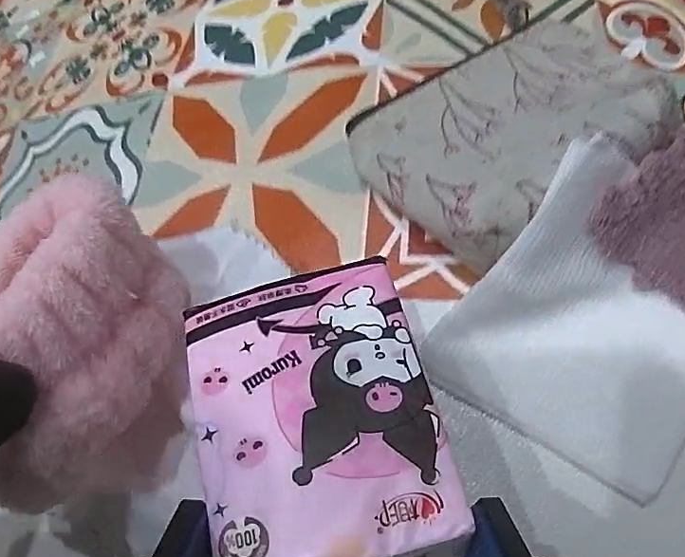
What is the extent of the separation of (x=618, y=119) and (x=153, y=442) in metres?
0.17

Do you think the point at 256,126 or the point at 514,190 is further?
the point at 256,126

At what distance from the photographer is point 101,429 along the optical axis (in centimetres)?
13.3

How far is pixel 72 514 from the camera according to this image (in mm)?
167

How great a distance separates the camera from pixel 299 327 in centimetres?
12.5

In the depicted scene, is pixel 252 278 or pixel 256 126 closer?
pixel 252 278

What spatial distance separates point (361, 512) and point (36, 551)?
13.7 cm

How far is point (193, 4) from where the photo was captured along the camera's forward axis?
0.859ft

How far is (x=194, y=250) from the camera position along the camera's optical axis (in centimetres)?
19.6

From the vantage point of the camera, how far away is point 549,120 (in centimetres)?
16.3

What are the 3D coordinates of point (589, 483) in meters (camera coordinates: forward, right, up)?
(0.139, 0.066, -0.053)

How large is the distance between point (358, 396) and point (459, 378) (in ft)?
0.18

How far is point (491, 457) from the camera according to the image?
0.15 meters

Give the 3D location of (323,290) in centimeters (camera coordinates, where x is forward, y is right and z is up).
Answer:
(13.1, -0.4, -0.3)

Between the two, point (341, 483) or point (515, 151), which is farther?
point (515, 151)

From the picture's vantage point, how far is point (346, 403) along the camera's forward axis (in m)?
0.11

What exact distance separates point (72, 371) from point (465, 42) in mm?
179

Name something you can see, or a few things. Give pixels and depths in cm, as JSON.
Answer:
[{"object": "pink tissue pack", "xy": [320, 424], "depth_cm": 11.0}]
